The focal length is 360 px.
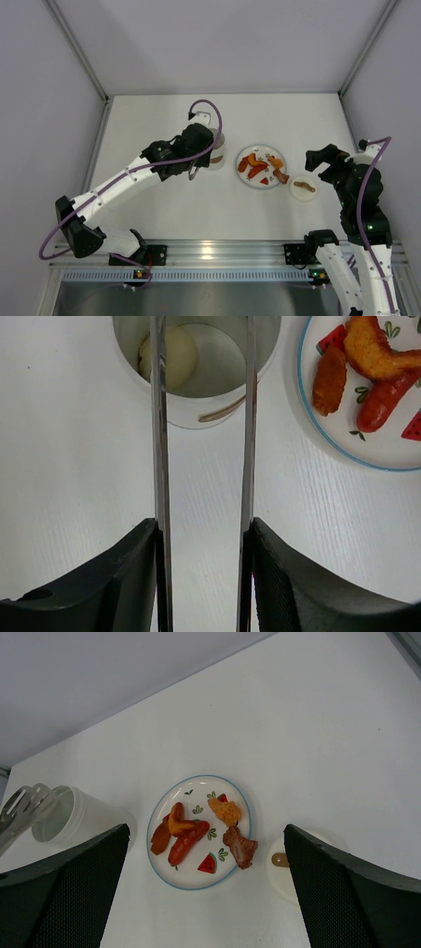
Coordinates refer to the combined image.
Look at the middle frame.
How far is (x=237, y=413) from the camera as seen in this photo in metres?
0.368

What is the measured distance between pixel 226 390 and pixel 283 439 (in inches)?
3.00

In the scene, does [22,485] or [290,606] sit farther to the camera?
[22,485]

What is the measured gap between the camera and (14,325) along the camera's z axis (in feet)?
1.163

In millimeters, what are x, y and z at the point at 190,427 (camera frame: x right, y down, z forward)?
(-20, -45, 346)

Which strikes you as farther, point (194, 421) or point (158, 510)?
point (158, 510)

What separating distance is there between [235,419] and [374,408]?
0.131 metres

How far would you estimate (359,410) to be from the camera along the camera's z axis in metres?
0.365

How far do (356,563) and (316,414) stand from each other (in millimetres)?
160

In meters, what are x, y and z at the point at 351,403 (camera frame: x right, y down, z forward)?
(0.141, -0.070, 0.365)

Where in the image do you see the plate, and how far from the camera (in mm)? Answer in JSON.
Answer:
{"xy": [335, 437], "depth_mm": 362}

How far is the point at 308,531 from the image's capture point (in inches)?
14.71

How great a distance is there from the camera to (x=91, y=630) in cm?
6.4

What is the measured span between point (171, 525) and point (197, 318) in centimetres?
20.5

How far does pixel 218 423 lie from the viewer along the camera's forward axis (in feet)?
1.194

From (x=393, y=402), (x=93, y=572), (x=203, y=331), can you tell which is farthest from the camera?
(x=203, y=331)

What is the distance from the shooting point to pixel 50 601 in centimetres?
6.6

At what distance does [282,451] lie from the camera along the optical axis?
0.370 m
